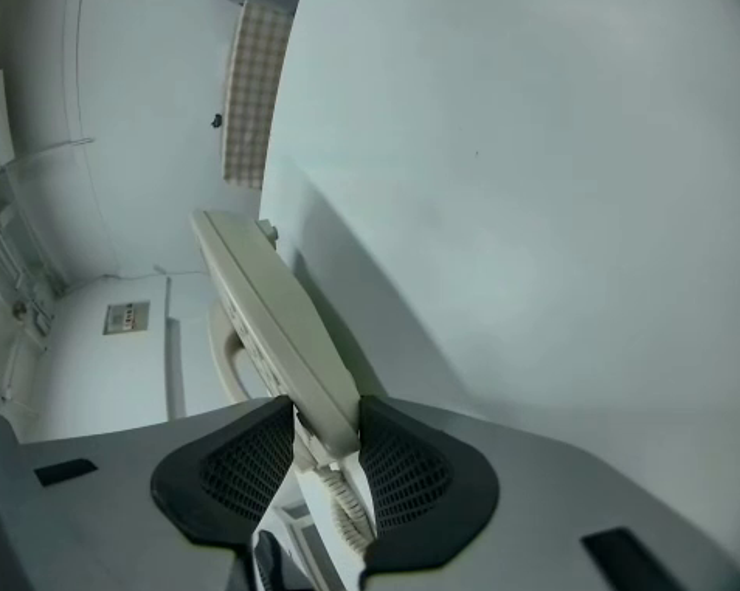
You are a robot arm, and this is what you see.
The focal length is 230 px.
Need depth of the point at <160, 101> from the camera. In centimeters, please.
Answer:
111.8 centimeters
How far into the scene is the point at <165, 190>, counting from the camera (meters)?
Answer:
1.676 meters
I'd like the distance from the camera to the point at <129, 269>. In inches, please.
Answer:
76.7 inches
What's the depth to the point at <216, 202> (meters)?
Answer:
2.108 meters
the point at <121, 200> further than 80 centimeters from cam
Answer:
Yes
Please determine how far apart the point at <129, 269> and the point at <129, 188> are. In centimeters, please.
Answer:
110.7 centimeters
